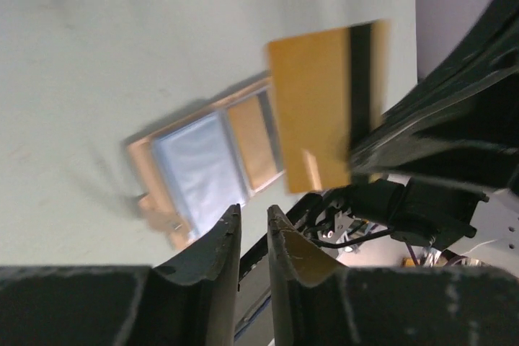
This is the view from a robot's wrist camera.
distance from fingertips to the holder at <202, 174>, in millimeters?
Around 130 mm.
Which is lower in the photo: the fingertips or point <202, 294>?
Point <202, 294>.
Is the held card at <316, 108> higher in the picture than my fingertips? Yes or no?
Yes.
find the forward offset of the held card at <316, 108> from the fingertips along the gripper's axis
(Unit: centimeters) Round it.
Around 3 cm.
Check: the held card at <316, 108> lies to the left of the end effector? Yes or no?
No.
